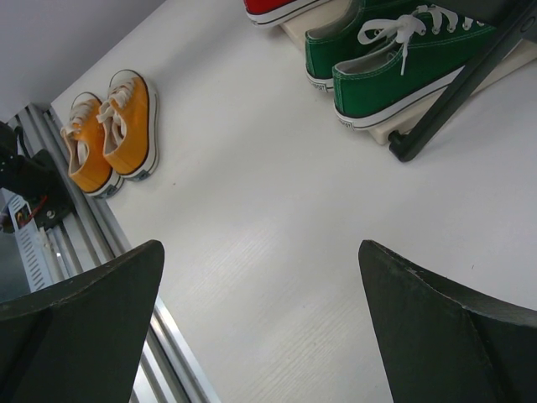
**Question:** After mirroring the image left-to-right, which would appear higher, the red shoe located at 265,13 or the orange shoe located at 127,117?
**Answer:** the red shoe

**Question:** If you flipped this picture across its vertical axis, on which side of the red shoe located at 265,13 would the orange shoe located at 127,117 be: right or left?
**Answer:** right

**Question:** If you subtract the horizontal image position of the orange shoe located at 127,117 from that of the red shoe located at 265,13, measured from the left edge, is the result positive?
**Answer:** yes

